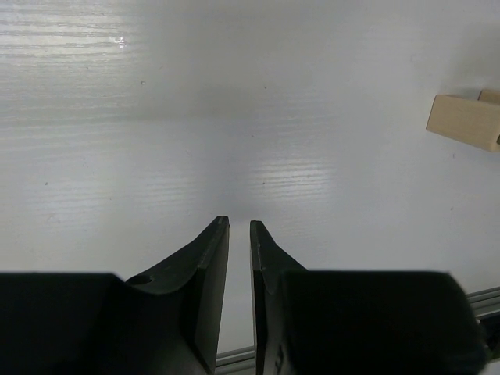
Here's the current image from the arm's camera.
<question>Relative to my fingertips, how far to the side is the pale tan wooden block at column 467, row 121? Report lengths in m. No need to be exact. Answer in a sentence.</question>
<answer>Compared with the fingertips, the pale tan wooden block at column 467, row 121 sits off to the side by 0.17 m right.</answer>
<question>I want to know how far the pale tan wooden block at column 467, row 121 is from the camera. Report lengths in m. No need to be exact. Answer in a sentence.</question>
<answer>The image puts the pale tan wooden block at column 467, row 121 at a depth of 0.22 m.</answer>
